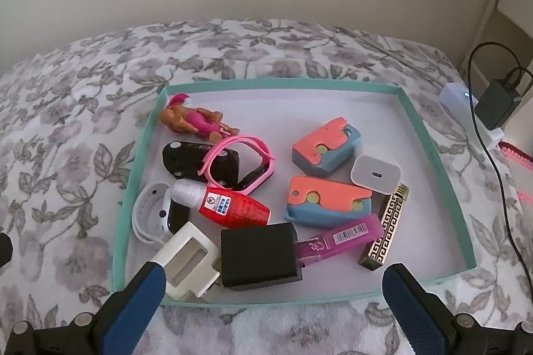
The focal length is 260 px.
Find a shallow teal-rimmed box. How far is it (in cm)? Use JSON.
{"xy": [452, 207], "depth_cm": 20.3}
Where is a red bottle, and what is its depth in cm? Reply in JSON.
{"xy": [230, 209], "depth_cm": 18.7}
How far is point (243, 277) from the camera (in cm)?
15.9
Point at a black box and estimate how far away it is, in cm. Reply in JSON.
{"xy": [258, 255], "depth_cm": 16.4}
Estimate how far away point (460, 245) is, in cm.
18.8
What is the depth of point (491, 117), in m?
0.249
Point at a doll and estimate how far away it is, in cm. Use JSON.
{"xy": [199, 121], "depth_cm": 22.9}
